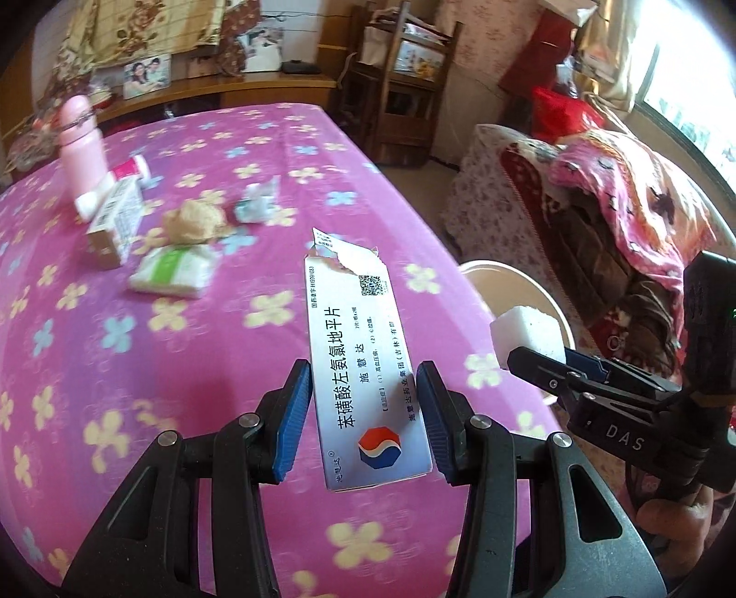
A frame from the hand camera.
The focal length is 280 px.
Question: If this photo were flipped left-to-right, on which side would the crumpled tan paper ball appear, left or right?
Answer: right

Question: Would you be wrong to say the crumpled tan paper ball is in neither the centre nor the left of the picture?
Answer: yes

